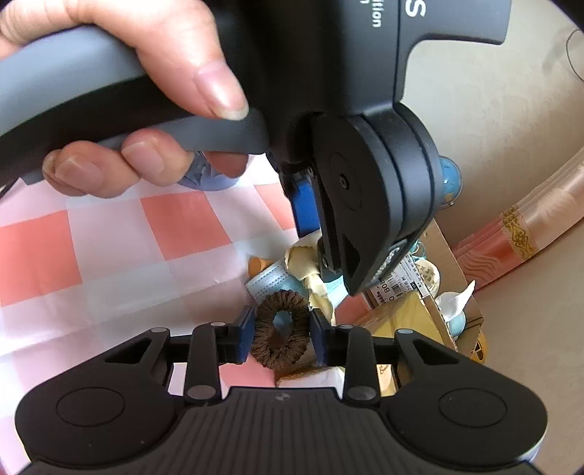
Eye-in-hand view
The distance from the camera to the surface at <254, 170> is 11 in.
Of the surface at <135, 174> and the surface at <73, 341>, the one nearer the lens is the surface at <135, 174>.
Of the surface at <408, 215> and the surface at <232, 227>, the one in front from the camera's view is the surface at <408, 215>.
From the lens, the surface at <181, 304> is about 6 in away.
